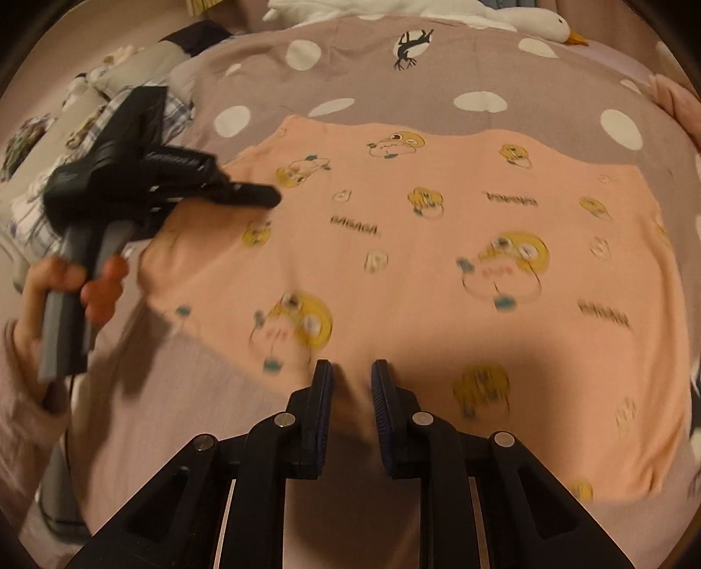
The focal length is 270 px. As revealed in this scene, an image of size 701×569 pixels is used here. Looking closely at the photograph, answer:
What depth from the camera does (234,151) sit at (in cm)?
32.2

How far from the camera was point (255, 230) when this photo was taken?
182mm

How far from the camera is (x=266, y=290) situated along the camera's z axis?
155mm

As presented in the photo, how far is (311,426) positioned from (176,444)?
0.110 metres

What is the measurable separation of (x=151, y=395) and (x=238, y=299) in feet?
0.317

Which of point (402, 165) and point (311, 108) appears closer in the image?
point (402, 165)

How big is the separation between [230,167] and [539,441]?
30.2 centimetres

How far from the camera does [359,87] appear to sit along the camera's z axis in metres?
0.311

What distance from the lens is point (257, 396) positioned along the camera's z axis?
125mm

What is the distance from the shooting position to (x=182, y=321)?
0.163 m

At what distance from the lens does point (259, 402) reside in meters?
0.123

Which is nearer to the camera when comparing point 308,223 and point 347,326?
point 347,326

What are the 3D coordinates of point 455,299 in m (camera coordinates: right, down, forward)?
(0.050, -0.001, 0.121)

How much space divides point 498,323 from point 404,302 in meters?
0.046

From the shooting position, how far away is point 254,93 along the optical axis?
36.0 cm

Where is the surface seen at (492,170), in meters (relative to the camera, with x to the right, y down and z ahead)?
(0.101, -0.093, 0.157)

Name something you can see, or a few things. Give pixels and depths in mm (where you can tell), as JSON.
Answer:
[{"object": "small peach garment", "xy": [438, 262], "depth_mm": 132}, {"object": "white plush goose", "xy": [547, 22]}, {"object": "mauve polka-dot bedspread", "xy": [350, 79], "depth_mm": 323}]

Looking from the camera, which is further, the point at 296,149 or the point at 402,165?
the point at 296,149
